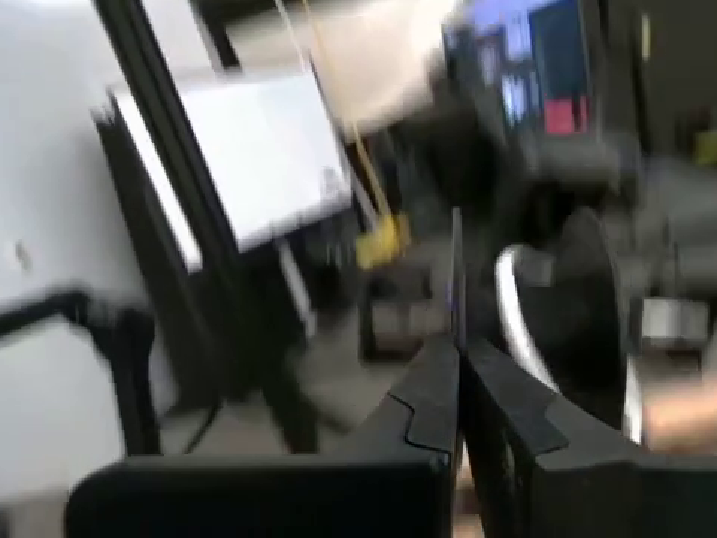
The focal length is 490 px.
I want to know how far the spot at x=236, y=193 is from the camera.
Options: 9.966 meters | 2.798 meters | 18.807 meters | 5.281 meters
2.798 meters
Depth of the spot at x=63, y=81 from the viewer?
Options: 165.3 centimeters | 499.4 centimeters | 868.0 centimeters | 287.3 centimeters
287.3 centimeters
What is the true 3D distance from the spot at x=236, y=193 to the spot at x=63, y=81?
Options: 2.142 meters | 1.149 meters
1.149 meters
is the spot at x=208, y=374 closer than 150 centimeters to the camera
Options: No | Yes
No
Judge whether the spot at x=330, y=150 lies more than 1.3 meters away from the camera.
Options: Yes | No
Yes
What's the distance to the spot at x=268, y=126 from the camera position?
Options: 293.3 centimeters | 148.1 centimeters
293.3 centimeters
